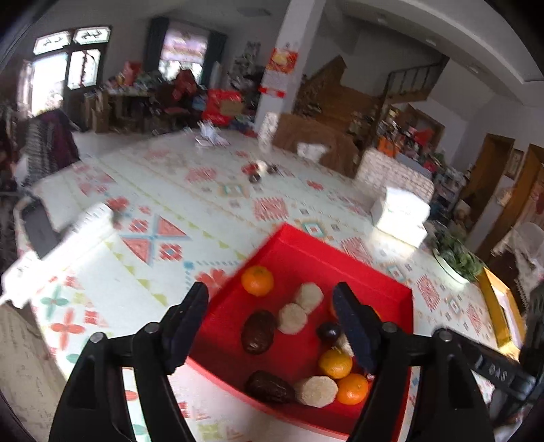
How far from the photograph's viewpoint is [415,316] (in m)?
0.267

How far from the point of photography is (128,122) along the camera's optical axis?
2.690m

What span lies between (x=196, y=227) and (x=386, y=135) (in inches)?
109.90

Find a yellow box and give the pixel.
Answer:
(497, 308)

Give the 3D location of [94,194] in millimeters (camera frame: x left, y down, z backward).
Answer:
(350, -68, -299)

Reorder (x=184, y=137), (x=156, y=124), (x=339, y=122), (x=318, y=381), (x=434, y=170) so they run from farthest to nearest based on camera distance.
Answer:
(x=339, y=122)
(x=156, y=124)
(x=434, y=170)
(x=184, y=137)
(x=318, y=381)

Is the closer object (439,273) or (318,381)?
(318,381)

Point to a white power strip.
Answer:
(57, 248)

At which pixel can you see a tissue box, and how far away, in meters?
(400, 212), 0.433 meters

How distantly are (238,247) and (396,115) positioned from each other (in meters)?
3.118

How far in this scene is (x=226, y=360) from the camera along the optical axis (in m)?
0.168

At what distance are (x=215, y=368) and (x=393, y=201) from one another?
0.490m

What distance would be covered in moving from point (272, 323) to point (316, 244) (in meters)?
0.150

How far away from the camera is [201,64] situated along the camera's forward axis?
451.4 centimetres

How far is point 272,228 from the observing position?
0.359 meters

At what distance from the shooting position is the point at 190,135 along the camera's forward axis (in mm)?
685

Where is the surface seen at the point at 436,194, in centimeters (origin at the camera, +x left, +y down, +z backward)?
(-310.4, -65.6, -298.3)

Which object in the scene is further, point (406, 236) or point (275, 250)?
point (406, 236)

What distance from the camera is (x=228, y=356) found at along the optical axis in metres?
0.172

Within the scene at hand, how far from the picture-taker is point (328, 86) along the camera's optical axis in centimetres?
356.5

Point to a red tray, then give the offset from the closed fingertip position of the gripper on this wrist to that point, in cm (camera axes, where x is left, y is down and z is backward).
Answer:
(383,278), offset (-16.9, 4.0, -14.8)
